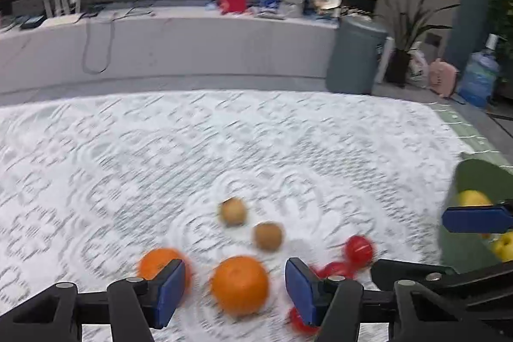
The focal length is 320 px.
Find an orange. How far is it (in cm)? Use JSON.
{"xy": [241, 279], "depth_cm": 22.8}
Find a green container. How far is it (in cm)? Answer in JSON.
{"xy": [464, 252], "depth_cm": 24.1}
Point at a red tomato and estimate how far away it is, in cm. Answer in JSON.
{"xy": [358, 252], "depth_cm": 27.5}
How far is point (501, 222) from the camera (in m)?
0.14
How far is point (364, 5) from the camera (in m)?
1.63
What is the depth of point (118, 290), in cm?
9.6
